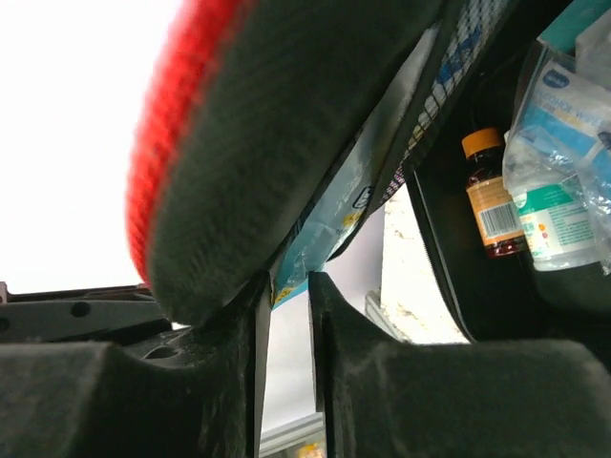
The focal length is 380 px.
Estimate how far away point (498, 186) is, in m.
0.286
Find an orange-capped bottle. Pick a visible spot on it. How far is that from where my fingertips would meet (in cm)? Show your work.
Where the fingertips would meet: at (290, 276), depth ≈ 14.9 cm
Orange-capped bottle: at (493, 205), depth ≈ 28.9 cm
Forward = object depth - fingertip depth = 28.9 - 14.9 = 14.0 cm
Right of the fingertips ≈ 15.1 cm
Down from the fingertips ≈ -3.8 cm
Distance = √(forward² + right² + down²) = √(14.0² + 15.1² + (-3.8)²) = 20.9 cm
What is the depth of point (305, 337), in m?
0.707
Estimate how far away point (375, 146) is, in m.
0.103
